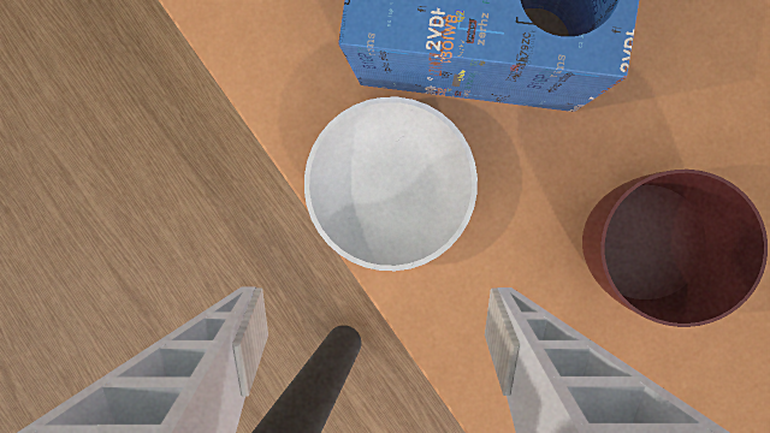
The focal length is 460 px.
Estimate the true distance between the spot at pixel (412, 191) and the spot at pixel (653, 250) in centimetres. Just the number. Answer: 14.2
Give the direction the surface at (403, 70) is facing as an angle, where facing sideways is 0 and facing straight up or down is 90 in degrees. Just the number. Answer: 0
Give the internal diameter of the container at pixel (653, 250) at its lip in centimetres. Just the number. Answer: 7.3
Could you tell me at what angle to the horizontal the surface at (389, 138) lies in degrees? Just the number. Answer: 18
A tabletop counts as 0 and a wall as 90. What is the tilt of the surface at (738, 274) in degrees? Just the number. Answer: 88
